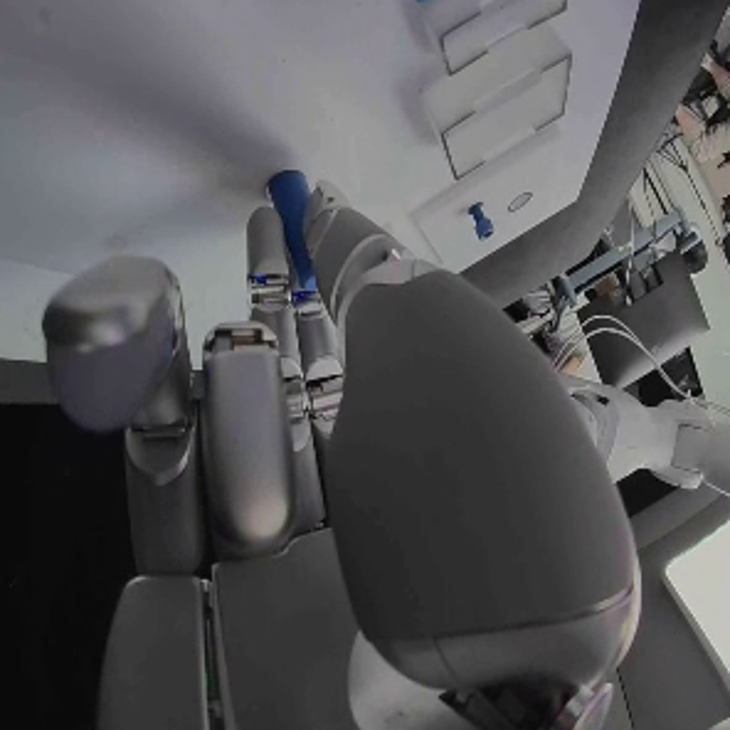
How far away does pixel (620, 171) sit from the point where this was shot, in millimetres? 284 millimetres
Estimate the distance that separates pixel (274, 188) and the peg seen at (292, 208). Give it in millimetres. 13 millimetres
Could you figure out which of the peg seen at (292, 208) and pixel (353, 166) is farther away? pixel (353, 166)
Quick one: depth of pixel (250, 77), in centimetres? 9.0 centimetres
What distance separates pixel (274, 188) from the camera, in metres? 0.128 metres
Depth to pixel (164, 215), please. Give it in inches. 4.9 inches
